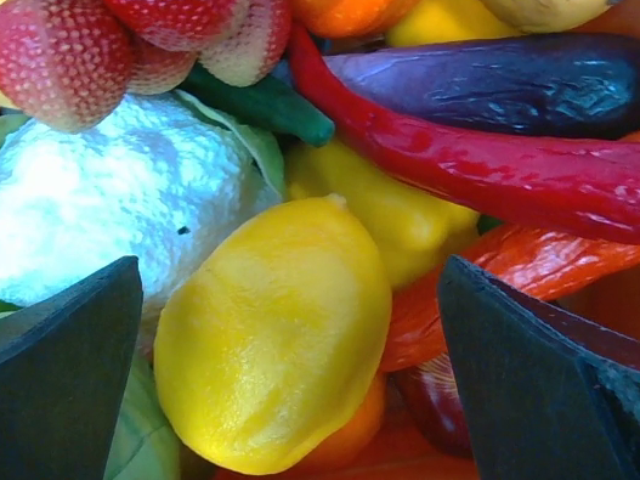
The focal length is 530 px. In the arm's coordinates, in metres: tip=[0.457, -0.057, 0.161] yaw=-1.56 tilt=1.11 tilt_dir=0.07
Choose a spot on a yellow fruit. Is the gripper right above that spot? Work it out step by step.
Yellow fruit: at (270, 338)
Spot straight below the gripper: (289, 266)
Offset right in the image ≈ -0.003 m
Offset up in the image ≈ -0.020 m
Image right, in the arm's axes = (cos(yaw), sin(yaw)) = (cos(-1.56), sin(-1.56)) = (0.011, -1.000)
Image up, in the arm's axes = (-sin(yaw), cos(yaw)) = (1.000, 0.011)
Move = offset right × image right + offset up × image up = -0.003 × (0.011, -1.000) + (-0.020) × (1.000, 0.011) = (-0.020, 0.003) m
Goal = tip + move = (0.457, -0.057) + (-0.020, 0.003) = (0.437, -0.054) m
Length of the move = √((-0.020)² + 0.003²) = 0.02022 m
Lined up (within 0.02 m)? 0.02022 ≥ 0.02, so no
